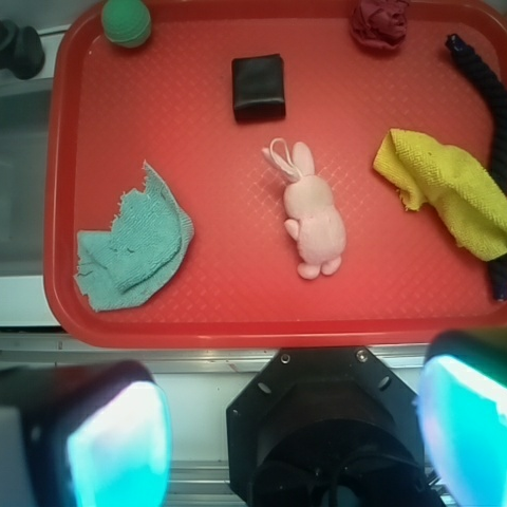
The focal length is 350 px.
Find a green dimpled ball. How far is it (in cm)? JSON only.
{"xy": [128, 21], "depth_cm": 27.0}
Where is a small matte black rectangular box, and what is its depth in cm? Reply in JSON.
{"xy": [259, 87], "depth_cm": 27.0}
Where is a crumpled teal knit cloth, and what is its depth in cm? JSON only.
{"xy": [130, 243], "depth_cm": 27.0}
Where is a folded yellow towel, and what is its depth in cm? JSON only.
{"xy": [457, 194], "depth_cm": 24.6}
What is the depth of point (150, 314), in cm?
27.9
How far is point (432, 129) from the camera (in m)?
0.292
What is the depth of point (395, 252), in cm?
28.4
